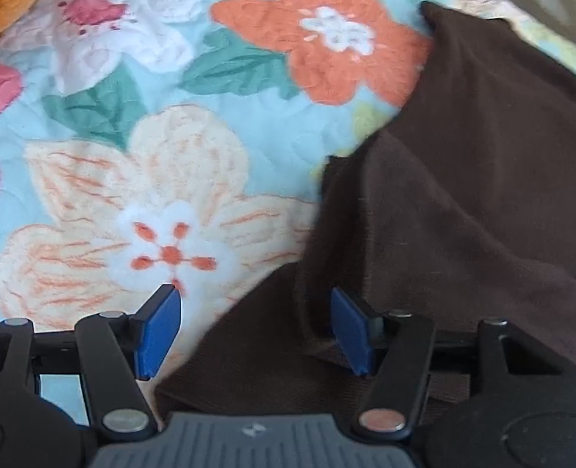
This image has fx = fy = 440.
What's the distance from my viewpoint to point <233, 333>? 18.3 centimeters
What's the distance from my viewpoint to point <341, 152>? 25.6 centimeters
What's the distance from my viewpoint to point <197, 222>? 21.0 centimeters
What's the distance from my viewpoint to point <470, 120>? 27.8 centimeters
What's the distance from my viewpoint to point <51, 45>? 21.7 centimeters
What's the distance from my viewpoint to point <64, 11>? 23.3 centimeters
